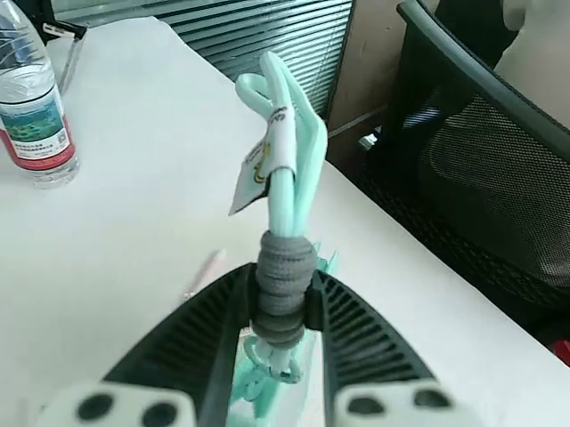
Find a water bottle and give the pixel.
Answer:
[31,99]

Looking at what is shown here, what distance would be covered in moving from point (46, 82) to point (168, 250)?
19.4 cm

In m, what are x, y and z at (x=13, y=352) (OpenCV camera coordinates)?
(-0.238, 0.119, 0.341)

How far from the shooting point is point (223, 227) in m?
0.47

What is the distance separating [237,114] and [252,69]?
47.6cm

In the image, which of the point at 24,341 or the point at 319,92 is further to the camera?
the point at 319,92

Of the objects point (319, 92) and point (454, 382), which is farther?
point (319, 92)

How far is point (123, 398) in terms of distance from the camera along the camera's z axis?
0.250ft

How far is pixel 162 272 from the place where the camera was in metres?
0.42

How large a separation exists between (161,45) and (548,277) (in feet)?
2.31

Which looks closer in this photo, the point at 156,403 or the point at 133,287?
the point at 156,403

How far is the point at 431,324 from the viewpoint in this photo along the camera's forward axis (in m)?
0.45

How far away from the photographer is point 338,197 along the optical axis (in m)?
0.54

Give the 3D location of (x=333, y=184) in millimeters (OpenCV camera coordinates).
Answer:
(55, -40, 555)

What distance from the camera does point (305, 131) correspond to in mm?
138

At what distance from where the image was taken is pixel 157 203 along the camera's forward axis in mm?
467

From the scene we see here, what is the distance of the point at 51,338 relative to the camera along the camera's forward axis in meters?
0.35

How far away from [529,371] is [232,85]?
55.3cm
